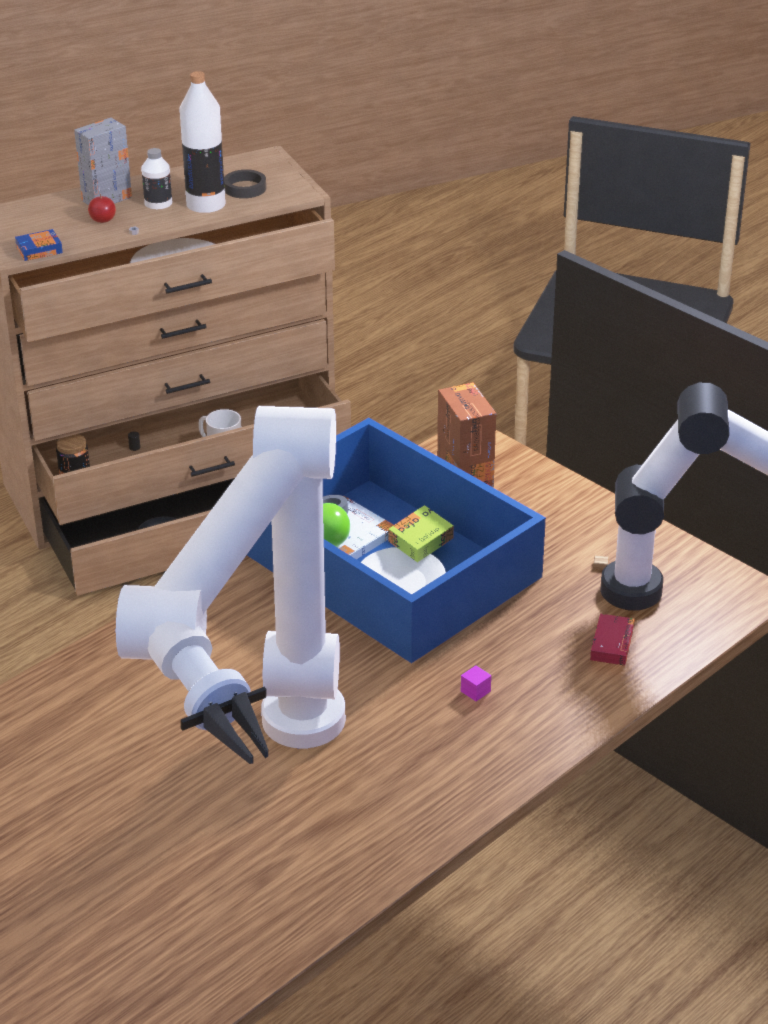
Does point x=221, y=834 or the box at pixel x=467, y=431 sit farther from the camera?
The box at pixel x=467, y=431
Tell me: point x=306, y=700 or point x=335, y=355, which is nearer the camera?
Point x=306, y=700
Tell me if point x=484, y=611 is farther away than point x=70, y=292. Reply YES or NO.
NO
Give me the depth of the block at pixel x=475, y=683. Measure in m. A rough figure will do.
2.9 m
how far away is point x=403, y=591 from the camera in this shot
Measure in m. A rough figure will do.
2.9 m
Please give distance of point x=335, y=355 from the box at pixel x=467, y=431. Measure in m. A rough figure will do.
2.1 m
